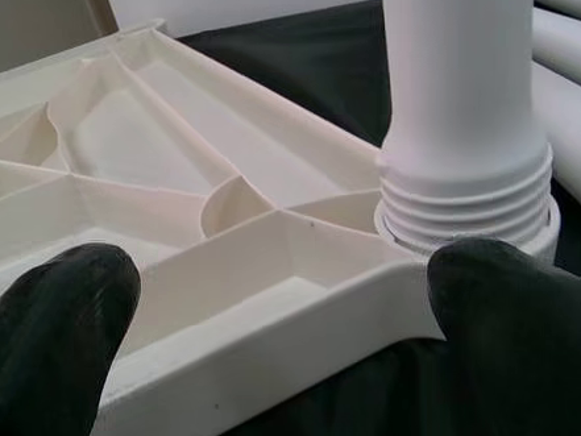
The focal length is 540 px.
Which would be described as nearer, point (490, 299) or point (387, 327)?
point (490, 299)

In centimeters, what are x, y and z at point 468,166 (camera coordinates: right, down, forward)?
(4.7, -1.4, 14.7)

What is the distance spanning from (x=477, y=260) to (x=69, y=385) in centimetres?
6.6

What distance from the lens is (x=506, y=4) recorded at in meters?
0.13

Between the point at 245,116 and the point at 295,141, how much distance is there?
0.07 meters

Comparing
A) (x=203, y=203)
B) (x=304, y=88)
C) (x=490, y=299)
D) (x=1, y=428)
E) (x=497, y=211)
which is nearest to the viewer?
(x=1, y=428)

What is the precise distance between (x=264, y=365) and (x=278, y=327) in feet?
0.04

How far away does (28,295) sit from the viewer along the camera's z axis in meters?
0.07

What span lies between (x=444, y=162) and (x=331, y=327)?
0.06 metres

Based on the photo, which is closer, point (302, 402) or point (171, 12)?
point (302, 402)

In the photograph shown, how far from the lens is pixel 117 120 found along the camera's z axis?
398mm

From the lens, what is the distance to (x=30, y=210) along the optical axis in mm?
256

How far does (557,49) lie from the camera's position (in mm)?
292

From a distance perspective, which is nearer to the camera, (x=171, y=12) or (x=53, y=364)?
(x=53, y=364)

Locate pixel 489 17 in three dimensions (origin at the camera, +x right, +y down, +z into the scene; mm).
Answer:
(47, -47, 129)

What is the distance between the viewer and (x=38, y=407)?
0.06m

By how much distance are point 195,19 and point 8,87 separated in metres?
0.20

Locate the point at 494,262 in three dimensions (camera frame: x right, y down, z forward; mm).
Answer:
(32, 7, 87)

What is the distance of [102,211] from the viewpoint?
0.26m

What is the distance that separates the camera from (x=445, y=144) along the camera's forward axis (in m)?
0.15

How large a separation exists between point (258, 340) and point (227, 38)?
429mm

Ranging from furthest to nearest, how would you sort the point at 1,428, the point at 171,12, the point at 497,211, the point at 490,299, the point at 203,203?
the point at 171,12, the point at 203,203, the point at 497,211, the point at 490,299, the point at 1,428

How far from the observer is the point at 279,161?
0.933 feet
